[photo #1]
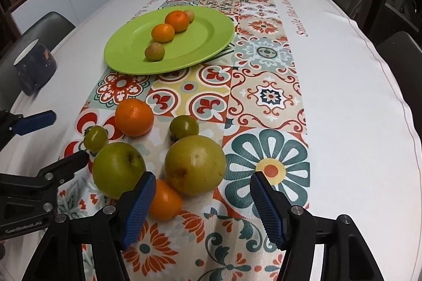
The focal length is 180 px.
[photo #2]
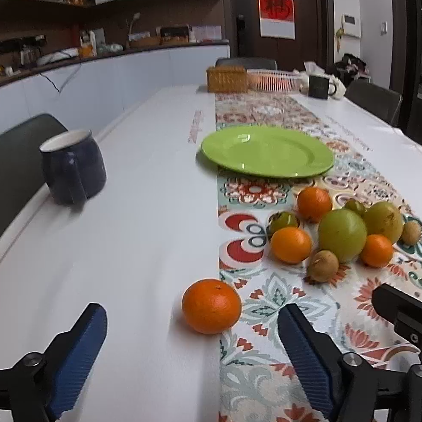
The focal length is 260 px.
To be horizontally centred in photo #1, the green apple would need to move right.
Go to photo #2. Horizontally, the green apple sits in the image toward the right.
